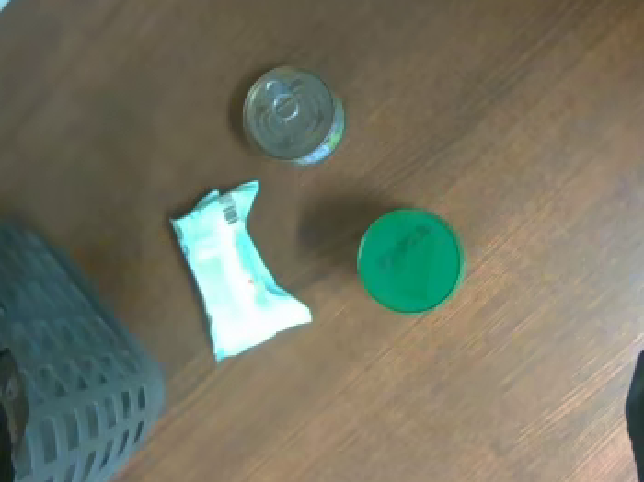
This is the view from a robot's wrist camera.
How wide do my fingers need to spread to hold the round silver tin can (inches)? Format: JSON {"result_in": 3.2}
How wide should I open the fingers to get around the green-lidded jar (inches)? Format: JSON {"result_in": 2.6}
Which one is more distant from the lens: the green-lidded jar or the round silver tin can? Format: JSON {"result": "round silver tin can"}
